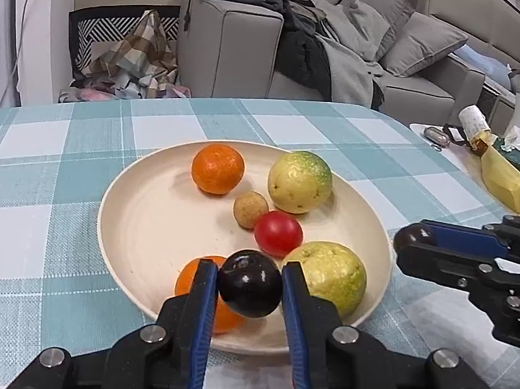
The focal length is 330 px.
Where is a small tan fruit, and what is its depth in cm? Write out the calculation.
Location: (250, 204)
Edge pixels: (237, 221), (261, 195)
Apparent span = √((261 − 237)² + (221 − 195)²) = 35 px
True span ≈ 2.5 cm
Distance from the camera = focal length × true span / apparent span = 330 × 2.5 / 35 = 23.6 cm
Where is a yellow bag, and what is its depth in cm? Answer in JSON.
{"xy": [501, 178], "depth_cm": 52.2}
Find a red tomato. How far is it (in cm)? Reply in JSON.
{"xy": [277, 231], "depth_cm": 20.8}
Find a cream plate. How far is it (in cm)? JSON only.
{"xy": [156, 222], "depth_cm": 22.7}
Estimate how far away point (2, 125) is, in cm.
30.4
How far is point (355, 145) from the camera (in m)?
0.399
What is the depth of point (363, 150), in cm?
39.4
